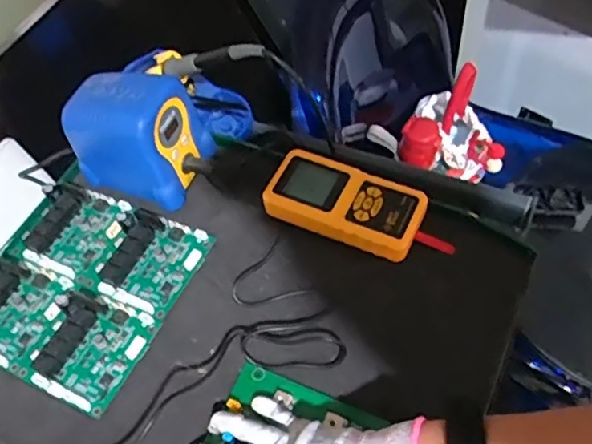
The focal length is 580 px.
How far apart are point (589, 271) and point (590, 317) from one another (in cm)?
8.0

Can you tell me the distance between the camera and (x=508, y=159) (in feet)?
3.841

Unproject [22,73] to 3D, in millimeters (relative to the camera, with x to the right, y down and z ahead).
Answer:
(-493, -267, 1082)

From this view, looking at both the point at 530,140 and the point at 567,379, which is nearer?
the point at 567,379

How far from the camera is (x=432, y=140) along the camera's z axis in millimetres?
902

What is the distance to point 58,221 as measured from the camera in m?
0.577

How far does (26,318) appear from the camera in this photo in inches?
20.62

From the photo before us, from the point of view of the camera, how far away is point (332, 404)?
0.449 m

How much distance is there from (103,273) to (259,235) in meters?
0.146

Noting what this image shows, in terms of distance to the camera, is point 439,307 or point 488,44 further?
point 488,44

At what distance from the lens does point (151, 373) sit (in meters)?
0.487

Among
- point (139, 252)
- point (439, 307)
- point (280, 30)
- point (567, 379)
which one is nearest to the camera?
point (439, 307)

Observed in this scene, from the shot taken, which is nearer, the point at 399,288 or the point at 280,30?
the point at 399,288

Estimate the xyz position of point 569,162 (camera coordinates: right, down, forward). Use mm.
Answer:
(533, -115, 1116)

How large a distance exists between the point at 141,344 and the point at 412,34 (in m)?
0.710

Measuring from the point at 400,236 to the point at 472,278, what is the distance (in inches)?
2.89

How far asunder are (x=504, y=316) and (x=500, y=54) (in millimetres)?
856

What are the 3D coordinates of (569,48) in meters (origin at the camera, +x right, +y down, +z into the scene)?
(0.504, -0.319, 1.070)

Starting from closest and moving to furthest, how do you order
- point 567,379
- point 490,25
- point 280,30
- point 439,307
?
point 439,307 → point 567,379 → point 280,30 → point 490,25

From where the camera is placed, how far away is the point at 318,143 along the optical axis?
628mm

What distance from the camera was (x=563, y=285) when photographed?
3.087 feet

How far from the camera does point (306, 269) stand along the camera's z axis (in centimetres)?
52.1

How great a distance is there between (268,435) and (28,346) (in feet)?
0.783
